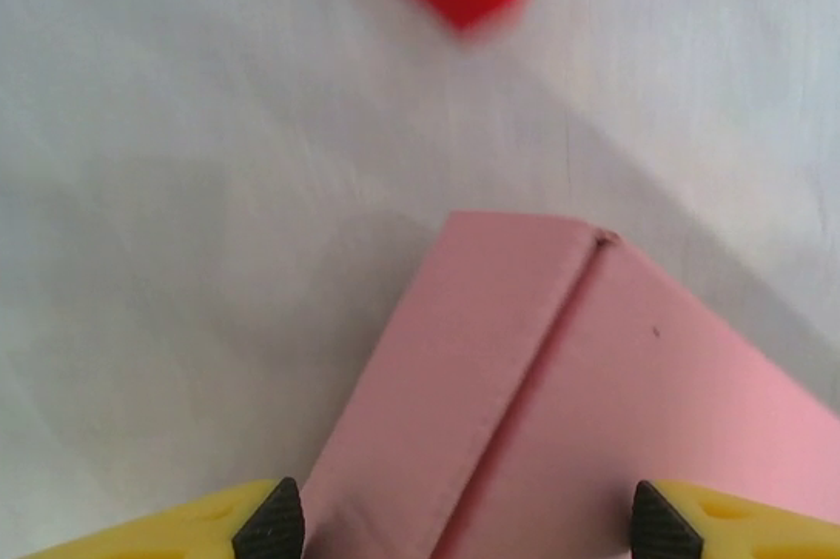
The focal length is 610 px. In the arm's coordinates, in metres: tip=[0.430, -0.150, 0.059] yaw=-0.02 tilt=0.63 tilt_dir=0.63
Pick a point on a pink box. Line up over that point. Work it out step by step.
Pink box: at (543, 374)
Where the gripper would land: (466, 512)
Gap right in the picture ~ 0.004 m
Gap up in the picture ~ 0.024 m
Picture right, in the arm's axes = (cos(yaw), sin(yaw)) = (cos(-0.02), sin(-0.02)) = (1.000, -0.020)
Picture up, in the arm's axes = (-sin(yaw), cos(yaw)) = (0.020, 1.000)
Move = gap right * picture right + gap up * picture up = 0.004 * (1.000, -0.020) + 0.024 * (0.020, 1.000) = (0.004, 0.024) m
Target = tip + move = (0.430, -0.150) + (0.004, 0.024) = (0.434, -0.126) m
Distance to move = sqrt(0.004**2 + 0.024**2) = 0.024 m
Already lined up (within 0.02 m)? 0.024 >= 0.02, so no
